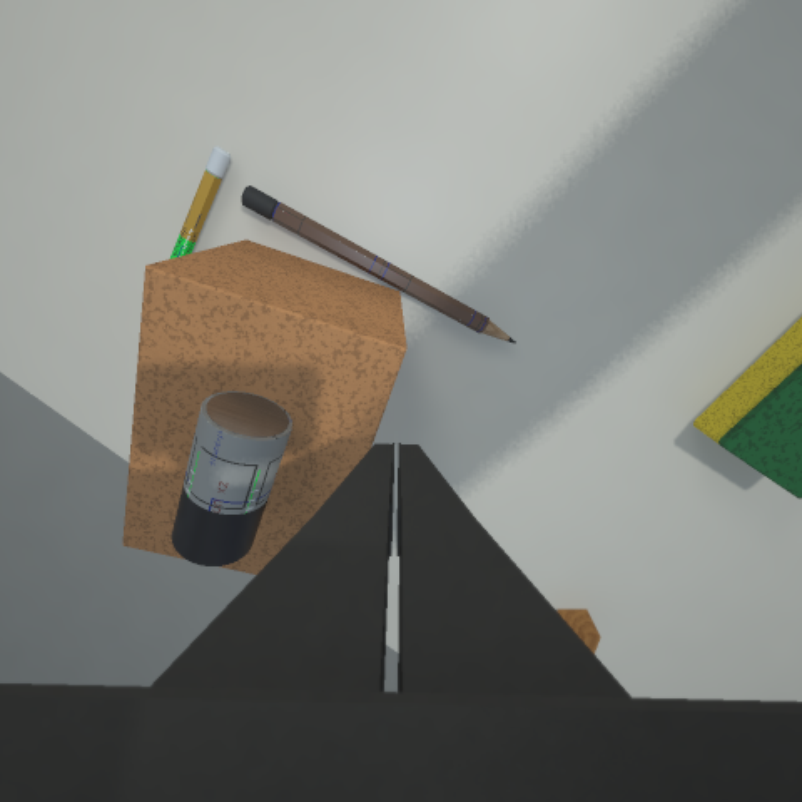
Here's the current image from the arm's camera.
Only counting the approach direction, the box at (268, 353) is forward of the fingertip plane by 2.8 cm.
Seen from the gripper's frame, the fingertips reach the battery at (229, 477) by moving 4.6 cm left, 0.6 cm down and 0.3 cm forward.
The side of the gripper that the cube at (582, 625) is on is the right.
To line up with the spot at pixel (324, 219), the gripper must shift left.
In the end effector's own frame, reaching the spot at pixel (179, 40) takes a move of 8.9 cm left, 12.5 cm up and 12.0 cm forward.
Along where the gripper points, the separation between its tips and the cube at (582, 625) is 11.9 cm.
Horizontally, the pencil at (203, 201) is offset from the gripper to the left.
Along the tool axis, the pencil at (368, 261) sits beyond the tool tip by 11.5 cm.
